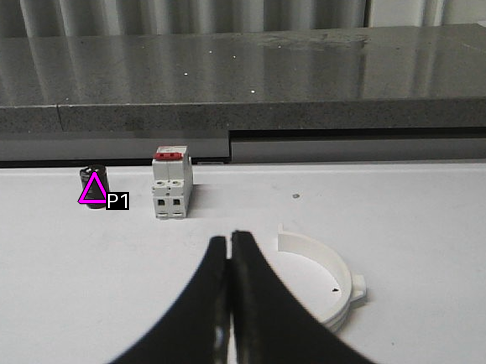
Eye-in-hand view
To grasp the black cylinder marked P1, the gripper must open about 1.2 inches.
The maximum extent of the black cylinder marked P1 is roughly 2.1 inches.
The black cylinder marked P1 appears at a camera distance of 19.4 inches.
